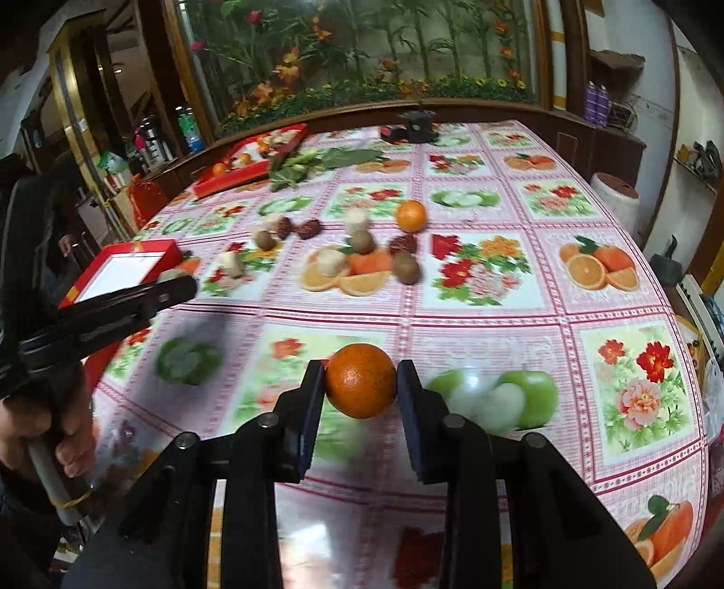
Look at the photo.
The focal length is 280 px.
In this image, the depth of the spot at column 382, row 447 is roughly 0.139 meters.
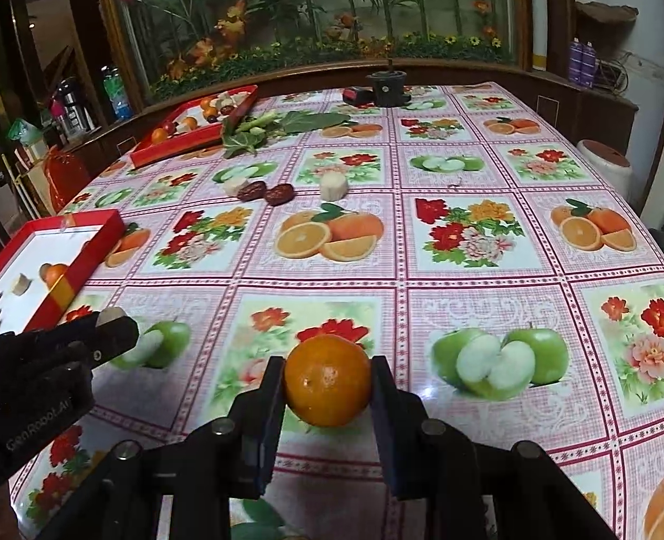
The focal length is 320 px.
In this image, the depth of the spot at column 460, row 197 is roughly 0.278 meters.
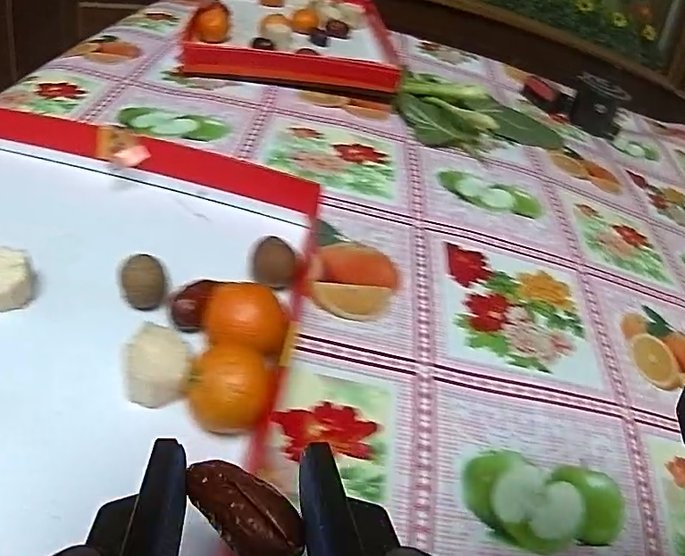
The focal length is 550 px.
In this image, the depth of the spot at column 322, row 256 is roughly 0.299 meters.
